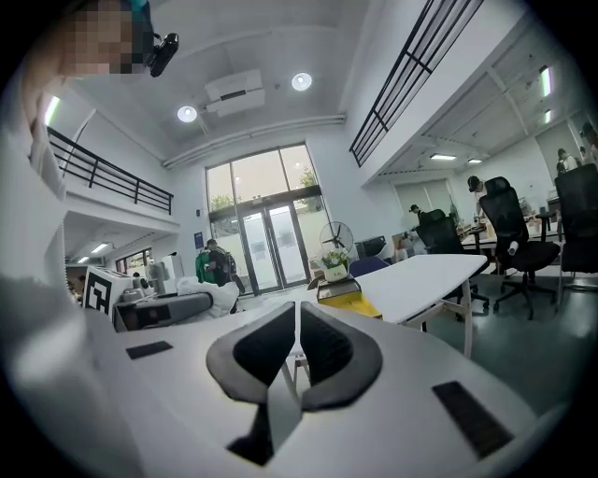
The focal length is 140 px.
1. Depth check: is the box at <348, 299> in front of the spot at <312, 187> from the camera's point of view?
yes
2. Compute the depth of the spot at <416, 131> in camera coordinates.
In camera coordinates, the spot at <416, 131> has a depth of 1.60 meters.
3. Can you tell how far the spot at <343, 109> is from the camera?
The distance between the lens and the spot at <343, 109> is 3.56 meters.
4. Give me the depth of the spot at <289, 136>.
The picture puts the spot at <289, 136> at a depth of 4.05 meters.
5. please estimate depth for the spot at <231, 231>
The camera is separated from the spot at <231, 231> by 3.94 meters.
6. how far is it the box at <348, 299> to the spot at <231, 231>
The estimated distance from the spot at <231, 231> to the box at <348, 299> is 4.05 meters.
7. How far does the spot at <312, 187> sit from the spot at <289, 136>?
The segment joining the spot at <289, 136> and the spot at <312, 187> has a length of 1.91 meters.
